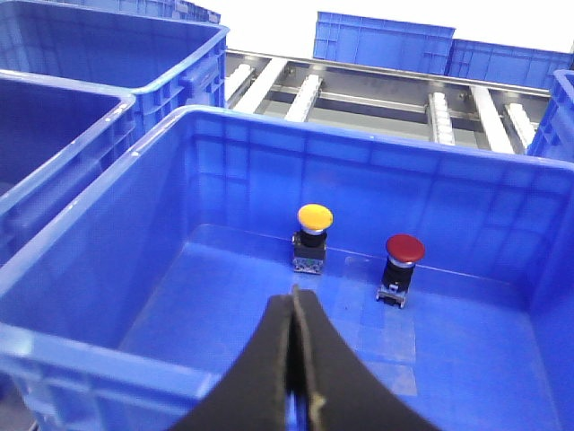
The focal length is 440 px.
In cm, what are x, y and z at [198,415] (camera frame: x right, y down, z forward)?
(-1.4, 3.1, 6.6)

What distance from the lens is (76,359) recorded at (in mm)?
223

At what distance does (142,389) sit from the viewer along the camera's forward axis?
8.99 inches

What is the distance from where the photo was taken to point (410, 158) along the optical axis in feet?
1.43

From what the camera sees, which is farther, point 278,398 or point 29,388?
point 29,388

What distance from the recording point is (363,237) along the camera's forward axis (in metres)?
0.50

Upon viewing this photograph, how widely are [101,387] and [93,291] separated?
121 mm

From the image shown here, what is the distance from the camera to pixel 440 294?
47.7 cm

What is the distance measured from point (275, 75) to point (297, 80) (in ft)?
0.41

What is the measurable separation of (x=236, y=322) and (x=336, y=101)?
0.70 metres

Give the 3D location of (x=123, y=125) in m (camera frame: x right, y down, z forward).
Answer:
(-0.172, -0.083, 0.454)

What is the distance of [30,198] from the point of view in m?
0.34

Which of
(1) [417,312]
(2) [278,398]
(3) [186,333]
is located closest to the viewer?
(2) [278,398]

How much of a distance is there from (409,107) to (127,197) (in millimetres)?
779

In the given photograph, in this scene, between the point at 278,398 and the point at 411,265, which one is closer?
the point at 278,398

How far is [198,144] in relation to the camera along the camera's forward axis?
47.9 cm

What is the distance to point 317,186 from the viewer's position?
477mm

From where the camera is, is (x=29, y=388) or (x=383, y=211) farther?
(x=383, y=211)

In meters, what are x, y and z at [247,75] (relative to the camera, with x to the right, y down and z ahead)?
(-0.094, -0.283, 0.955)

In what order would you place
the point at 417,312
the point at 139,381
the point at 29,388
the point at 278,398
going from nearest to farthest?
the point at 278,398, the point at 139,381, the point at 29,388, the point at 417,312

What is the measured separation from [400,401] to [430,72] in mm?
1181

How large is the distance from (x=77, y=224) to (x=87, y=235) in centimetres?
1.5

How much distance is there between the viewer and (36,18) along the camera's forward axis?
77.0 cm
